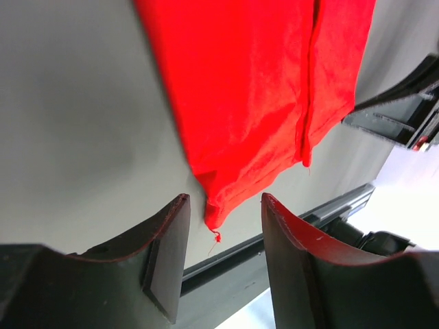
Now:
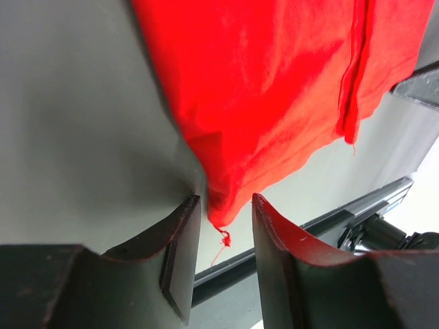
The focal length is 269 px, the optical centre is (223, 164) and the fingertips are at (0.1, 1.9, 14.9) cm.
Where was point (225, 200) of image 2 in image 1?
[217, 210]
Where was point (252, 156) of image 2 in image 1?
[235, 181]
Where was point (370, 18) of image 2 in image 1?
[312, 89]
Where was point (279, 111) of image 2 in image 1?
[253, 152]
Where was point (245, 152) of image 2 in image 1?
[231, 180]
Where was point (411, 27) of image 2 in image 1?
[346, 83]
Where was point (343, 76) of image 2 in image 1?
[297, 123]
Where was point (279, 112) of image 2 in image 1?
[253, 152]
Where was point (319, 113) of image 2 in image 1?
[281, 148]
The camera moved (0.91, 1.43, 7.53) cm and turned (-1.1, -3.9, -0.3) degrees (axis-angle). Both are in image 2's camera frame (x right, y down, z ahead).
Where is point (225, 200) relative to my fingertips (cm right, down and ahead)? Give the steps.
Same point in image 1: (217, 210)
Lens distortion: small
With the camera's turn undone = (217, 210) rotated by (1.1, 3.9, 0.3) degrees = (235, 205)
Parallax in x = 235 − 225 = 10 px
Pixels from centre = 235 − 223 = 12 px
Depth = (focal length × move right − pixels from centre × move ahead) ÷ parallax = (269 × 0.91 − 12 × 7.53) ÷ 10 = (244.79 − 90.36) ÷ 10 = 154.43 ÷ 10 = 15.4 cm
Right of the camera = (x − centre x) × depth ÷ focal length = (225 − 223) × 15.4 ÷ 269 = 0.1 cm
Down from the camera = (y − centre y) × depth ÷ focal length = (200 − 164) × 15.4 ÷ 269 = 2.1 cm
Offset = (right, down, depth) − fingertips = (0.1, 2.1, 15.4) − (0.1, 1.9, 14.9) = (0.0, 0.2, 0.5) cm
Between the fingers? yes
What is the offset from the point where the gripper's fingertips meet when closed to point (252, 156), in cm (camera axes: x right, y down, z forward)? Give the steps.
Same point in image 1: (235, 181)
Lens distortion: small
With the camera's turn undone = (235, 181) rotated by (1.1, 3.9, 0.3) degrees = (253, 176)
Parallax in y = 176 − 156 = 20 px
Pixels from centre = 176 − 164 = 12 px
Depth = (focal length × move down − pixels from centre × move ahead) ÷ parallax = (269 × 1.43 − 12 × 7.53) ÷ 20 = (384.67 − 90.36) ÷ 20 = 294.31 ÷ 20 = 14.7 cm
Right of the camera = (x − centre x) × depth ÷ focal length = (252 − 223) × 14.7 ÷ 269 = 1.6 cm
Down from the camera = (y − centre y) × depth ÷ focal length = (156 − 164) × 14.7 ÷ 269 = -0.4 cm
Offset = (right, down, depth) − fingertips = (1.6, -0.4, 14.7) − (0.1, 1.9, 14.9) = (1.5, -2.3, -0.2) cm
Between the fingers? no
